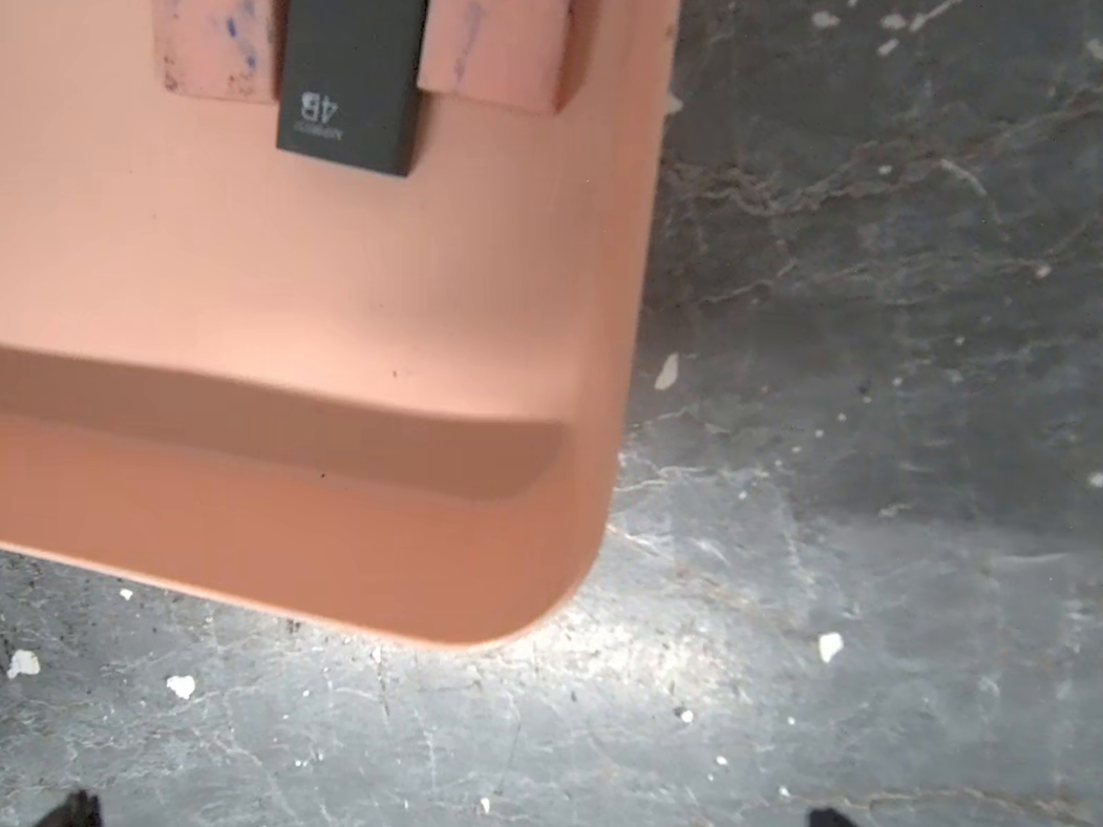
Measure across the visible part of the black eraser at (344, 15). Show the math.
Real span ≈ 2.5 cm
Opposite edges: (289, 9), (423, 24)
Span in the image = √((423 − 289)² + (24 − 9)²) = 135 px
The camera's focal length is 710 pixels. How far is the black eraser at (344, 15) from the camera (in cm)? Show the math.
Depth = focal length × real span / span in the image = 710 × 2.5 / 135 = 13.1 cm
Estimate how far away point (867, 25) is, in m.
0.118
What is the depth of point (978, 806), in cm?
14.6
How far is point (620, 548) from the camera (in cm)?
15.0
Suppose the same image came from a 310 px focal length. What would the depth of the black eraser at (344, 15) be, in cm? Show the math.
Depth = focal length × real span / span in the image = 310 × 2.5 / 135 = 5.7 cm
